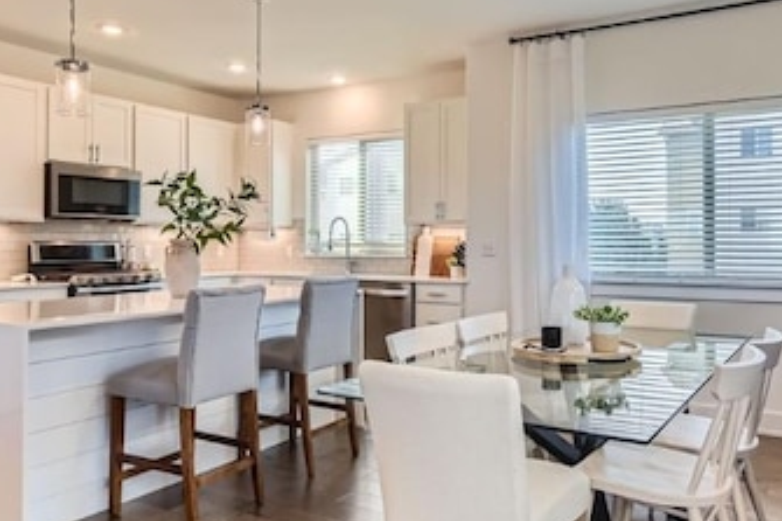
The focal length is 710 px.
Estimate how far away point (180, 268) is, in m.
3.506
